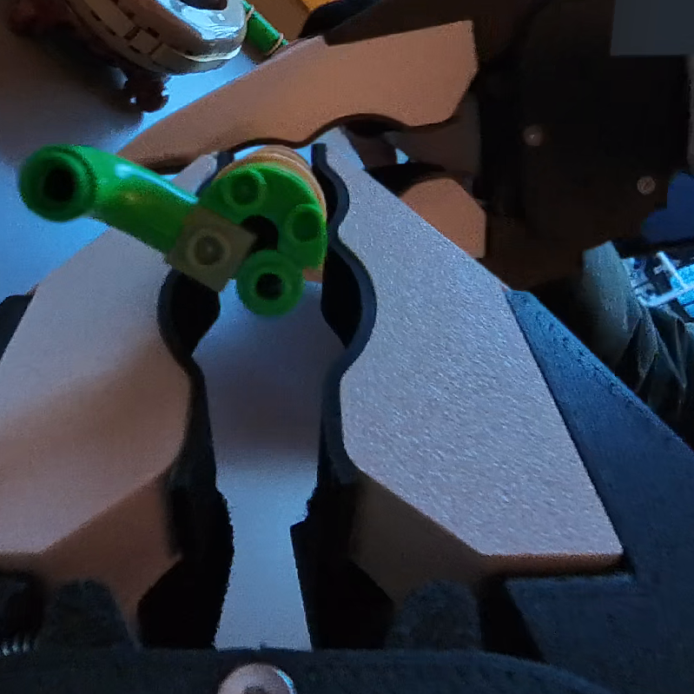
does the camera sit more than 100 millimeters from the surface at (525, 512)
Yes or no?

No.

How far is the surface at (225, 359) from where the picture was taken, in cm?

26.4 centimeters.

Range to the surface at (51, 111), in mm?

239 millimeters.

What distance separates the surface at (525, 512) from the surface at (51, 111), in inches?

9.2 inches.

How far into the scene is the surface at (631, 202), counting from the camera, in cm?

20.8 centimeters.

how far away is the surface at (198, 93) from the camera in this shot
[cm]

33.1 centimeters.

